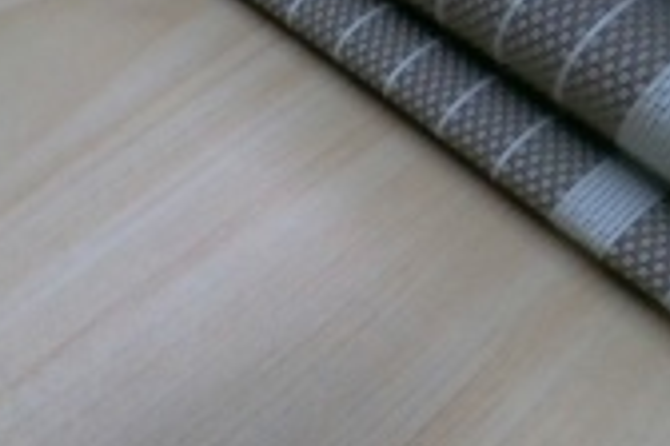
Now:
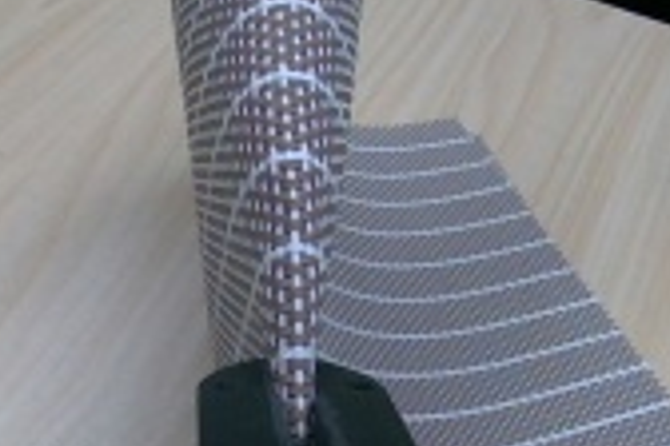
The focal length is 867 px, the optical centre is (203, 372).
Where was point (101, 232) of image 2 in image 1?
out of view
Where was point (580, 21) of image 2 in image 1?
out of view
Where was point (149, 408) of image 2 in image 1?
out of view
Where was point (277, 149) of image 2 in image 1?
out of view
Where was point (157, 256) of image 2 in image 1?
out of view
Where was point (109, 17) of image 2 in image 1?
out of view
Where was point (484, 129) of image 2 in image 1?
out of view
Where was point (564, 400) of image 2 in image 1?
out of view
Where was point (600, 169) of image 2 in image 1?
out of view
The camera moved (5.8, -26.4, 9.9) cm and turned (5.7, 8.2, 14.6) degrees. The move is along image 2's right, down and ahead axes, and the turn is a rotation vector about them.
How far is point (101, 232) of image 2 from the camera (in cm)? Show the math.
In image 1: out of view, so can't triangulate
Estimated depth ≈ 27.3 cm
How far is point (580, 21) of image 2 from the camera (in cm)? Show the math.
In image 1: out of view, so can't triangulate
Estimated depth ≈ 35.2 cm
